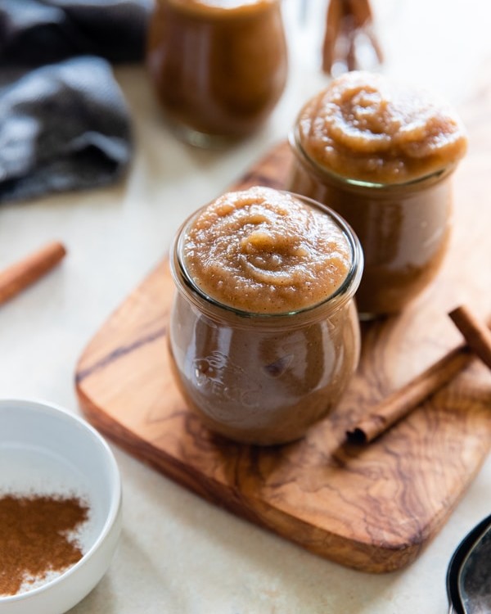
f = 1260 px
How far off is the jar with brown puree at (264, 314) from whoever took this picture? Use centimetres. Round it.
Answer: 44 centimetres.
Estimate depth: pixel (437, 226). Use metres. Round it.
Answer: 0.52 metres.
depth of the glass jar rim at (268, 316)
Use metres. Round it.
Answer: 0.44 metres.
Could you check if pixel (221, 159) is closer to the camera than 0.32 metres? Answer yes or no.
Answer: No.
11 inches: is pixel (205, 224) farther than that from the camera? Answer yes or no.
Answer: Yes.
